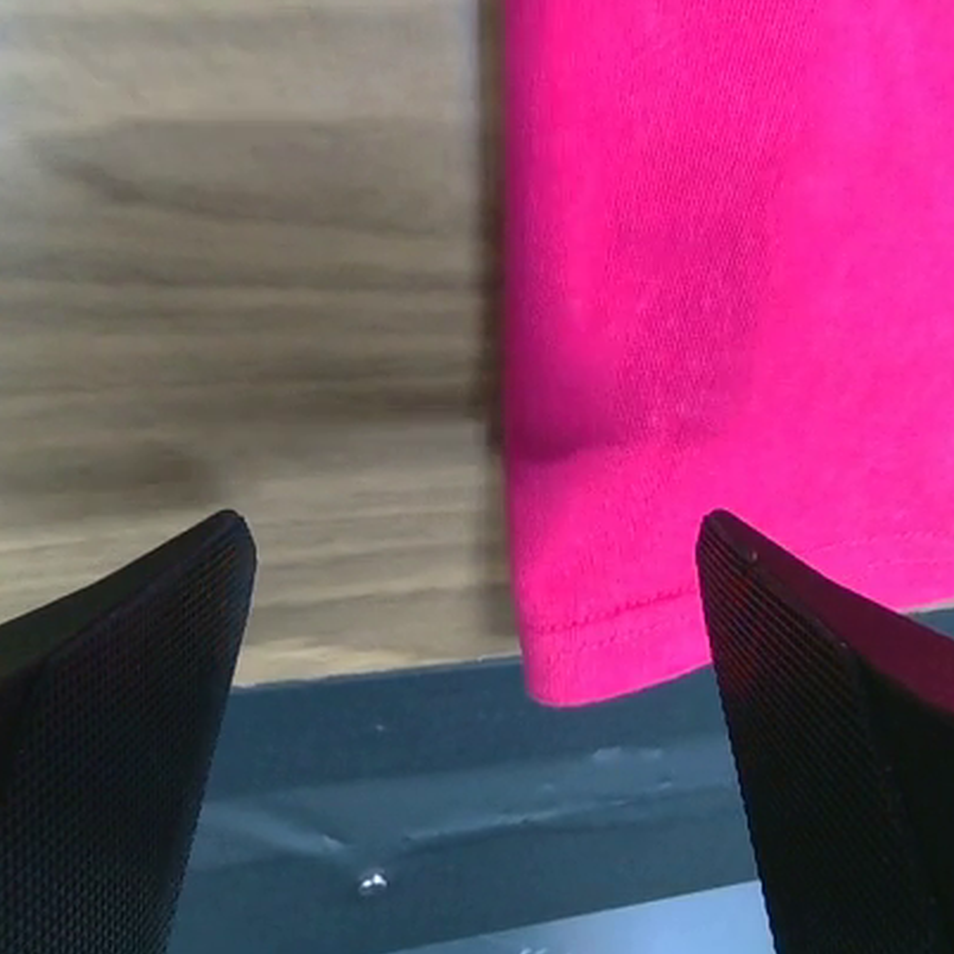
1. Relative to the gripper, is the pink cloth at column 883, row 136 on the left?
no
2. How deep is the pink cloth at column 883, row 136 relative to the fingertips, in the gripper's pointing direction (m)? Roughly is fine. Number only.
0.05
